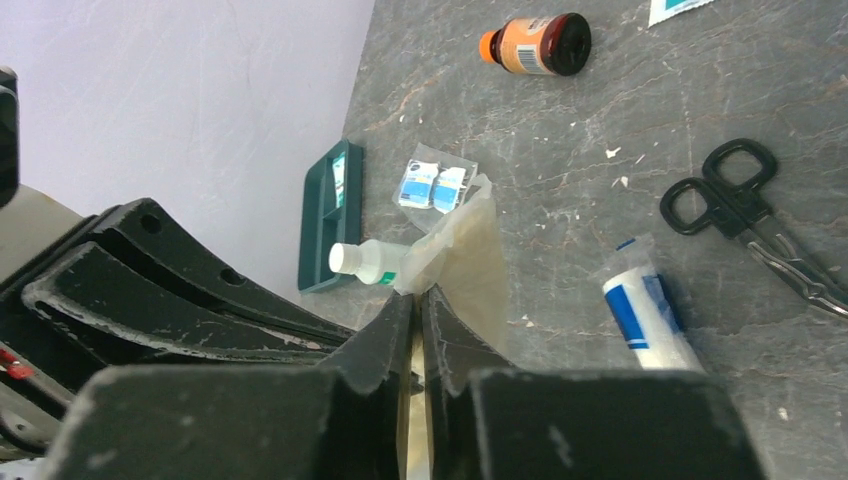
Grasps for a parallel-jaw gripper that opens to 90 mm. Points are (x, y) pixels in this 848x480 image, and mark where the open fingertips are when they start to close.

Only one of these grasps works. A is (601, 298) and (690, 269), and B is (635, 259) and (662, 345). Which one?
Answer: A

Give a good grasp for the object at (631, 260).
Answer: [[609, 315], [692, 283]]

